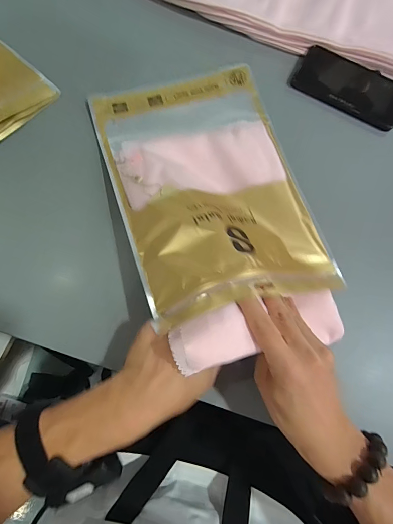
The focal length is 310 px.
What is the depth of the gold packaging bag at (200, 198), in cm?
38.7
